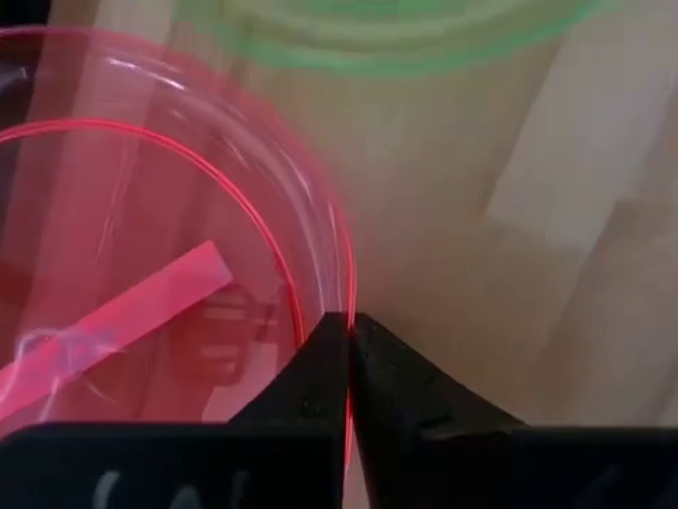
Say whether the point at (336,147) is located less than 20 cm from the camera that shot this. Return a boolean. true
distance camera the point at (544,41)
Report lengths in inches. Estimated at 3.7 in.
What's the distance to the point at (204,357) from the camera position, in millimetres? Estimated at 116 mm.
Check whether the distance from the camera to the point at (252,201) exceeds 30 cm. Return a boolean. false
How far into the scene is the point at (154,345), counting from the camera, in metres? Its depth is about 0.118 m.
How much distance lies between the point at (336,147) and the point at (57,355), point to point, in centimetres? About 9.6 cm.
